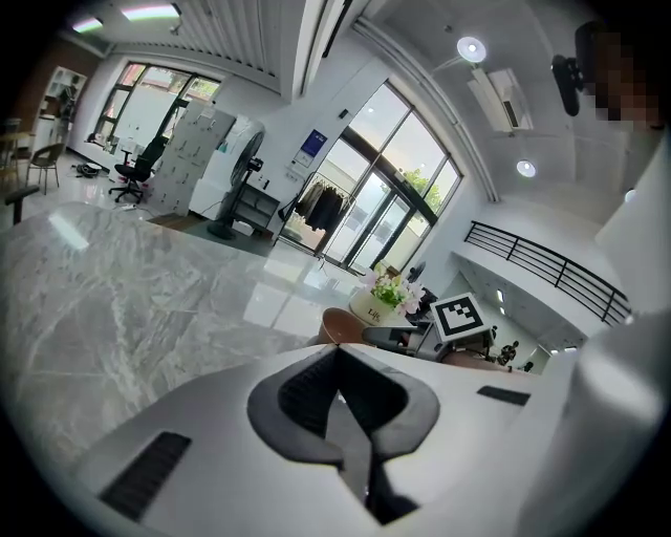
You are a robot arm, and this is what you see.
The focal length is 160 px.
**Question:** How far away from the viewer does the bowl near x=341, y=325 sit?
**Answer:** 0.32 m.

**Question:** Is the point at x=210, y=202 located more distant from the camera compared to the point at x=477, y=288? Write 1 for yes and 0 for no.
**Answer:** 0

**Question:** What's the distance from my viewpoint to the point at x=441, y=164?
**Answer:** 3.45 m.

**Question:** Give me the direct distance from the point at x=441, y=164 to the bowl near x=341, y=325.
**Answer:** 5.25 m.

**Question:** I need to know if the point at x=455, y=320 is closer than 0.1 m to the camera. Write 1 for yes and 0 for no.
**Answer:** 0

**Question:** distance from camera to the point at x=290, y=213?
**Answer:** 2.81 m.

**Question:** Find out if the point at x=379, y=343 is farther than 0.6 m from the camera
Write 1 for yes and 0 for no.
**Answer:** 0

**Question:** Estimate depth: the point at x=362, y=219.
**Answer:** 3.62 m.

